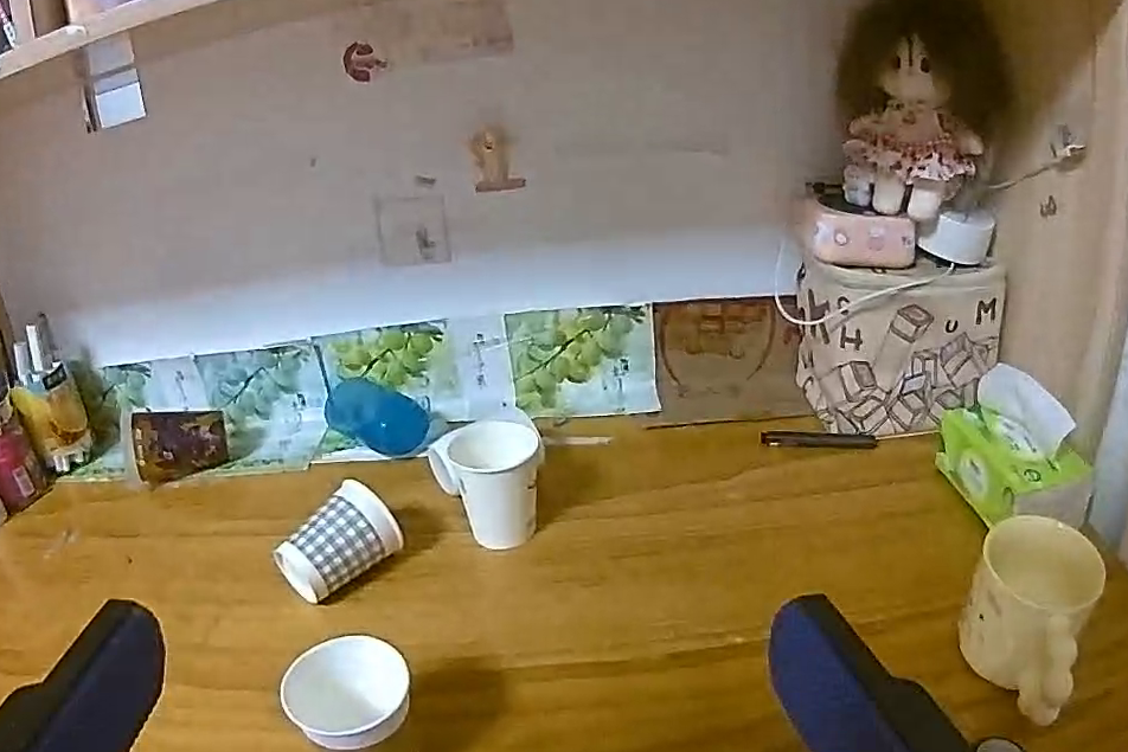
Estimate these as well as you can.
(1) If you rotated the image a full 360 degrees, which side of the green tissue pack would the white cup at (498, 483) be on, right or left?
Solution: left
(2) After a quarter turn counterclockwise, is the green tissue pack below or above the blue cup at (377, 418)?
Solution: above
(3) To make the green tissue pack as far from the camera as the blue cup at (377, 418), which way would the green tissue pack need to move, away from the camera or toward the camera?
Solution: away from the camera
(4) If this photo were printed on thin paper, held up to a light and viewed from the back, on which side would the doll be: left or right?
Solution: left
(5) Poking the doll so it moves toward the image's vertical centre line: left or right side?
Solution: right
